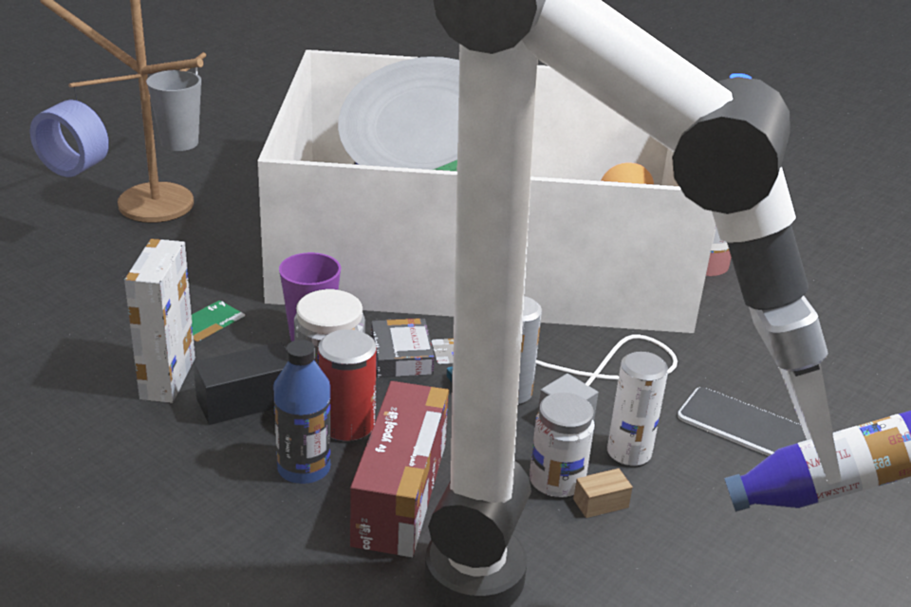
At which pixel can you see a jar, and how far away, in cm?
(561, 443), 123.9 cm

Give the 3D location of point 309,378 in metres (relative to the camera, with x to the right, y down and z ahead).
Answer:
(-0.157, 0.081, 1.223)

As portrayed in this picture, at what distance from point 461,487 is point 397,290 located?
52.9cm

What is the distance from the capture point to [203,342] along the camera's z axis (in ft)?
4.930

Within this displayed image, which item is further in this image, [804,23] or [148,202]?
[804,23]

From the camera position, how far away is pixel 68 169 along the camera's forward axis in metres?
1.585

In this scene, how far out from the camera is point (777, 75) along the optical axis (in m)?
2.422

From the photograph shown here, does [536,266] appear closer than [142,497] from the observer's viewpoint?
No

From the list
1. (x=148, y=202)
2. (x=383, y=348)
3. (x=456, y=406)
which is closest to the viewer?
(x=456, y=406)

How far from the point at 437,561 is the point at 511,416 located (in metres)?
0.202

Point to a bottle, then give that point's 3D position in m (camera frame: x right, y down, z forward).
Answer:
(302,416), at (-0.166, 0.123, 1.233)

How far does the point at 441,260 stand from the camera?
1.537 metres

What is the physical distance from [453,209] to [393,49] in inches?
40.70

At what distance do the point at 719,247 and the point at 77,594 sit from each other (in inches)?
40.12

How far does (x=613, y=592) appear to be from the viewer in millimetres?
1174

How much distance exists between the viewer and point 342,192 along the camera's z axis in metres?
1.487

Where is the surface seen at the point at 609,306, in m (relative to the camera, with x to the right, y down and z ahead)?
(0.212, 0.005, 1.566)

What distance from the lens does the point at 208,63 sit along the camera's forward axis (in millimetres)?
2314

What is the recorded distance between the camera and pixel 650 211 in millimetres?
1482
